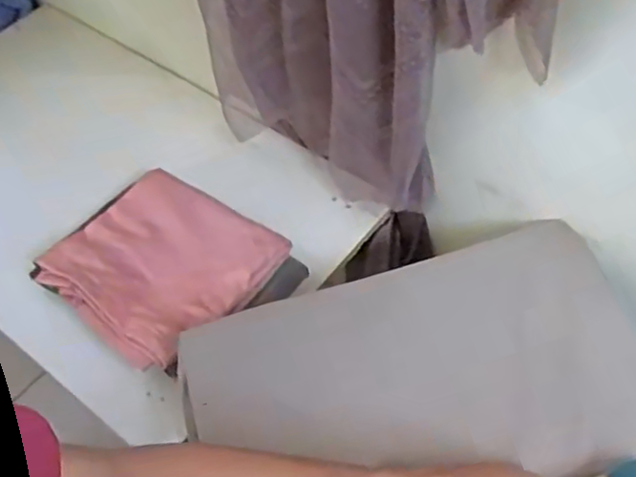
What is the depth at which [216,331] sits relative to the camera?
2.349ft

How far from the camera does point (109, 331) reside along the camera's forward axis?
0.805m

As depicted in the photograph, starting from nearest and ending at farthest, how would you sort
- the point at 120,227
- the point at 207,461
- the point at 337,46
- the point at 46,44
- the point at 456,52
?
1. the point at 207,461
2. the point at 456,52
3. the point at 337,46
4. the point at 120,227
5. the point at 46,44

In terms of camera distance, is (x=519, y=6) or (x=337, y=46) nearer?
(x=519, y=6)

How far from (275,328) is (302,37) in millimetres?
362

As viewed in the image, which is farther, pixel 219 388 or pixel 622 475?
pixel 219 388

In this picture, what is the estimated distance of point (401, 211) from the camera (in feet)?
2.935

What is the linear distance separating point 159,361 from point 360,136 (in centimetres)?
38.7

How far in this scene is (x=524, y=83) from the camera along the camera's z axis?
666 millimetres

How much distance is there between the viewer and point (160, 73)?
1144mm

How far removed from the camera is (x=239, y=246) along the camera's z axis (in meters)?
0.873

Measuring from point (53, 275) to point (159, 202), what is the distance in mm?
177

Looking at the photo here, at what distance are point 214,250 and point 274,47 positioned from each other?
0.909 feet

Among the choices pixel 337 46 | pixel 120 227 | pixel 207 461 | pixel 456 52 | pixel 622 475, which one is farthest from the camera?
pixel 120 227

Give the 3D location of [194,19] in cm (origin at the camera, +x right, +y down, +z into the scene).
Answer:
(-21.0, -37.2, 110.8)

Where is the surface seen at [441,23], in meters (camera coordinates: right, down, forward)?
(0.120, -0.209, 0.633)

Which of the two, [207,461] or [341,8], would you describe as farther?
[341,8]

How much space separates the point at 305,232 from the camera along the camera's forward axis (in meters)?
0.962

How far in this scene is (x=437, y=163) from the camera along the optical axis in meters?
0.793

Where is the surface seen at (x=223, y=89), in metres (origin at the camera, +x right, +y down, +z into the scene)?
(-0.136, -0.215, 0.940)

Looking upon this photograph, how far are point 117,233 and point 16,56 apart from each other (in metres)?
0.486

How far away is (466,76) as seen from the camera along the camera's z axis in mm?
680

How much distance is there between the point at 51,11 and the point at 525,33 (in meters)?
0.992
